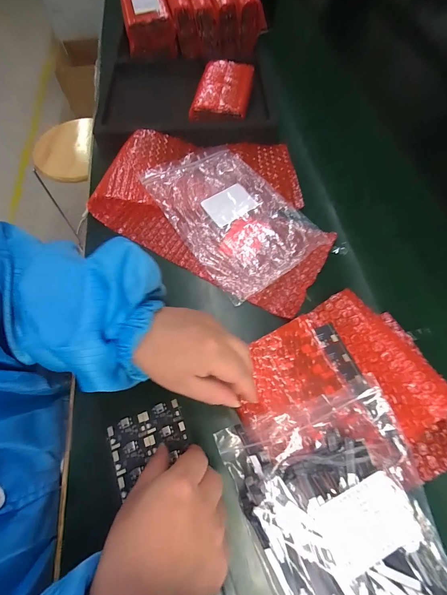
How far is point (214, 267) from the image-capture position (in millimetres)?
367

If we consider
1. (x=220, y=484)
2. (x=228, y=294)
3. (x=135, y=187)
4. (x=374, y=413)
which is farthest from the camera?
(x=135, y=187)

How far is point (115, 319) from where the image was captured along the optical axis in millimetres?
219

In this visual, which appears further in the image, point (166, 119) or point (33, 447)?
point (166, 119)

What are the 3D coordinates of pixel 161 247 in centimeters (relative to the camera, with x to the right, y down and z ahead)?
(-8.4, -7.0, 38.2)

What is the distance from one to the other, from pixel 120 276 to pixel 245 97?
1.350 ft

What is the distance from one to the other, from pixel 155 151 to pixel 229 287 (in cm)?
25.0

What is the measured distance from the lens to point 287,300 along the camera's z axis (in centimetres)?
35.3

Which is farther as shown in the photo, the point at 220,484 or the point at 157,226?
the point at 157,226

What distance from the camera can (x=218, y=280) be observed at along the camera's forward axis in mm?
360

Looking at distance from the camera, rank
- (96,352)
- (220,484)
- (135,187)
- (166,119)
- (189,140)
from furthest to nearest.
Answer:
(166,119) > (189,140) > (135,187) > (220,484) > (96,352)

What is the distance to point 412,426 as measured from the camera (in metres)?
0.287

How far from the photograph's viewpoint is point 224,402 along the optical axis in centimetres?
23.9

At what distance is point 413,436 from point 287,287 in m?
0.188

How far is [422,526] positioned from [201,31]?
78.3cm

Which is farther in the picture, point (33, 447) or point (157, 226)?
point (157, 226)

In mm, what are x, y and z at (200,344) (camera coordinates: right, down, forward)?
(-18, 33, 218)

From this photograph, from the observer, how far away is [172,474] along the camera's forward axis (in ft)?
0.705

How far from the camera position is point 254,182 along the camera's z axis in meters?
0.420

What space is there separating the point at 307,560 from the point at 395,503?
0.087 m

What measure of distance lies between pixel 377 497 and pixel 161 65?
776 mm

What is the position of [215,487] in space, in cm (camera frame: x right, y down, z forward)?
(-0.7, 14.5, 23.4)

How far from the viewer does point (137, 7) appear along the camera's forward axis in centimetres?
52.2
